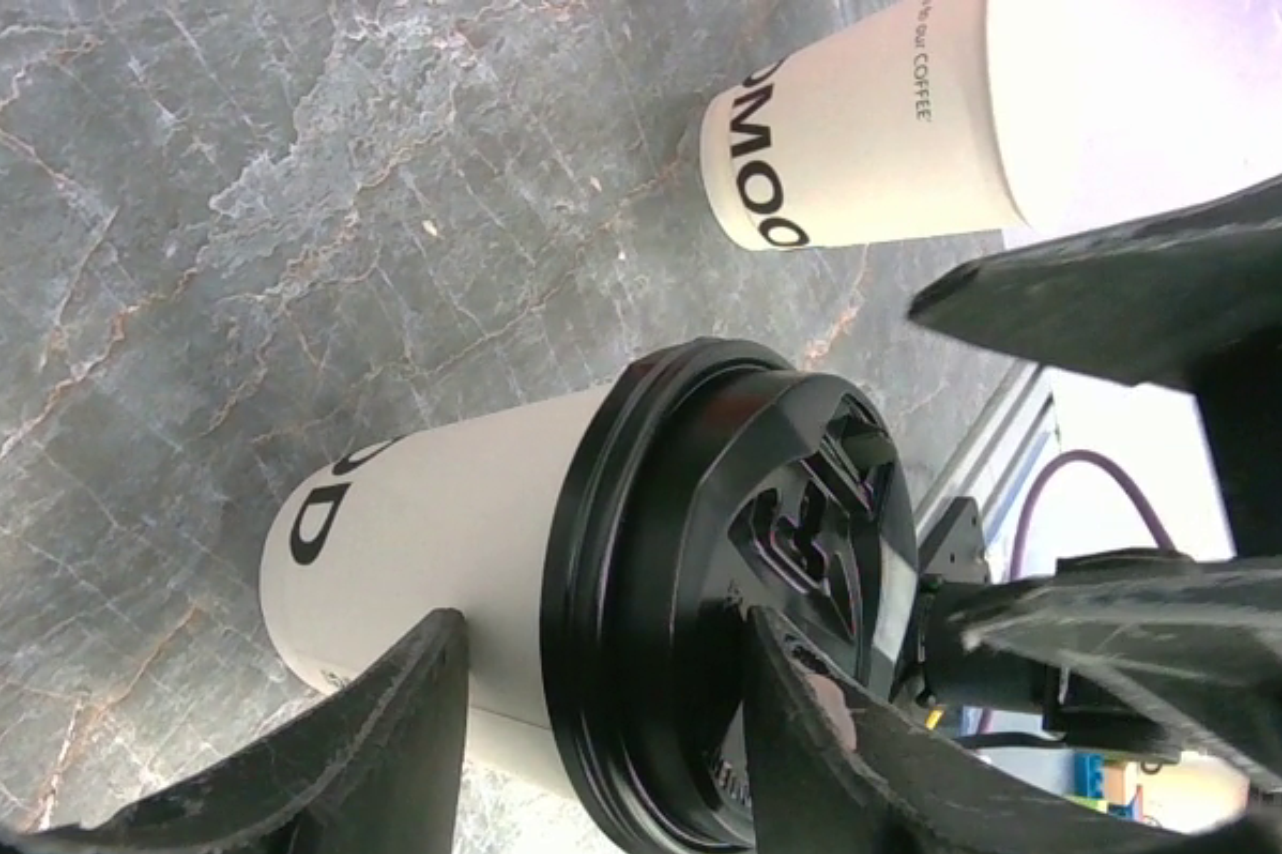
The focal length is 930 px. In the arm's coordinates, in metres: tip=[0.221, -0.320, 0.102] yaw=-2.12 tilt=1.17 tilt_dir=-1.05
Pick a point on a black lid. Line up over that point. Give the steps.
Black lid: pixel (735, 493)
Where the gripper would land: (290, 614)
Offset right in the image ≈ 0.001 m
Offset up in the image ≈ 0.020 m
Image right, in the arm's axes = (cos(yaw), sin(yaw)) = (cos(-2.12), sin(-2.12)) = (-0.522, -0.853)
Image up, in the arm's axes = (-sin(yaw), cos(yaw)) = (0.853, -0.522)
Move = offset right × image right + offset up × image up = 0.001 × (-0.522, -0.853) + 0.020 × (0.853, -0.522) = (0.017, -0.011) m
Goal = tip + move = (0.221, -0.320) + (0.017, -0.011) = (0.238, -0.331) m
Length of the move = √(0.017² + (-0.011)²) = 0.02025 m
Lined up before moving (within 0.02 m)? 0.02025 ≥ 0.02, so no
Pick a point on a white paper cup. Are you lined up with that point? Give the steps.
White paper cup: pixel (897, 138)
Where the gripper would land: (290, 614)
Offset right in the image ≈ 0.157 m
Offset up in the image ≈ 0.143 m
Image right, in the arm's axes = (cos(yaw), sin(yaw)) = (cos(-2.12), sin(-2.12)) = (-0.522, -0.853)
Image up, in the arm's axes = (-sin(yaw), cos(yaw)) = (0.853, -0.522)
Move = offset right × image right + offset up × image up = 0.157 × (-0.522, -0.853) + 0.143 × (0.853, -0.522) = (0.040, -0.209) m
Goal = tip + move = (0.221, -0.320) + (0.040, -0.209) = (0.261, -0.529) m
Length of the move = √(0.040² + (-0.209)²) = 0.213 m
Lined up (within 0.02 m)? 0.213 ≥ 0.02, so no
